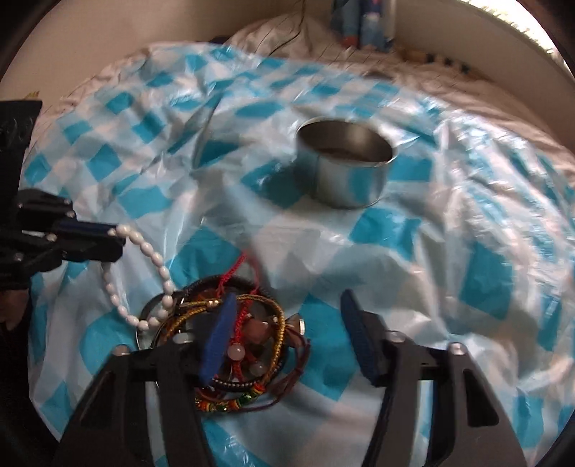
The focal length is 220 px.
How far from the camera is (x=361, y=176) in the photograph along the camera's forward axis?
17.1 centimetres

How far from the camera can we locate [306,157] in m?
0.183

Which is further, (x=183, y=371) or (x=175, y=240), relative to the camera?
(x=175, y=240)

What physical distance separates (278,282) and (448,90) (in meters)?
0.720

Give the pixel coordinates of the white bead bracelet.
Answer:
(154, 257)

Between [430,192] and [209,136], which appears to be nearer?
[430,192]

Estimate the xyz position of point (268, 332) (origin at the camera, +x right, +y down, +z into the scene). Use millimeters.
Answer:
(-12, 55, 125)

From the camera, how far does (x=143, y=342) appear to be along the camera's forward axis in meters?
0.123

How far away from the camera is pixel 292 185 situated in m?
0.215

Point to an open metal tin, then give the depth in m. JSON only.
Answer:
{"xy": [345, 169], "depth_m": 0.168}

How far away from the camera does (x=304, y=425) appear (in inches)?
3.66

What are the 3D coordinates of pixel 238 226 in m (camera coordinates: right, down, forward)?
(-0.040, -0.011, 0.176)

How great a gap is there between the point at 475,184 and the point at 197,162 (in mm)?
373

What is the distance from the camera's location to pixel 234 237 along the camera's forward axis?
172mm

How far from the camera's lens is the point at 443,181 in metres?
0.187

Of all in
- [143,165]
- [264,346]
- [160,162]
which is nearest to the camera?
[264,346]

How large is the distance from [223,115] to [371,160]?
214 millimetres

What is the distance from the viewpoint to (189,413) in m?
0.041

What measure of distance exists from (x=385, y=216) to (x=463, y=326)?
119 millimetres
